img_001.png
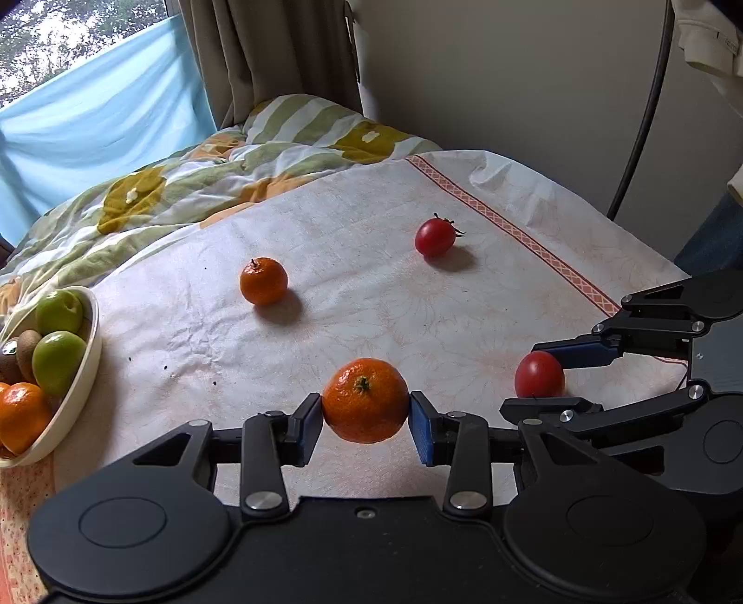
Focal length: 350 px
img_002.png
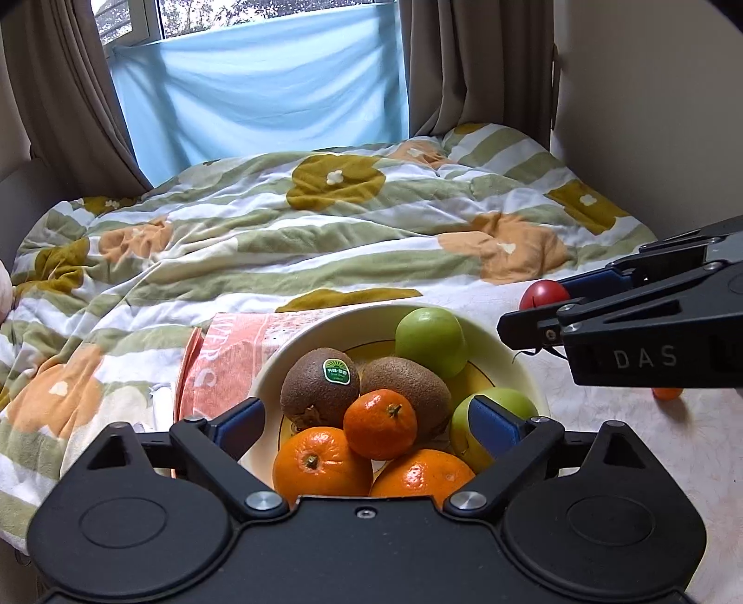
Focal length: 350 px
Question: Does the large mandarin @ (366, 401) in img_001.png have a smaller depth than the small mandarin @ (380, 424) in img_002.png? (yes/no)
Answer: Yes.

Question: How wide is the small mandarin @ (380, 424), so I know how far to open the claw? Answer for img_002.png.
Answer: Roughly 3.8 cm.

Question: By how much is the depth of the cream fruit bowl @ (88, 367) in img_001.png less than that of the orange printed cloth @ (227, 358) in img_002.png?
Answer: 8.5 cm.

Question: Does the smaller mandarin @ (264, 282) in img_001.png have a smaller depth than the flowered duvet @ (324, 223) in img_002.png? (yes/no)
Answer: Yes.

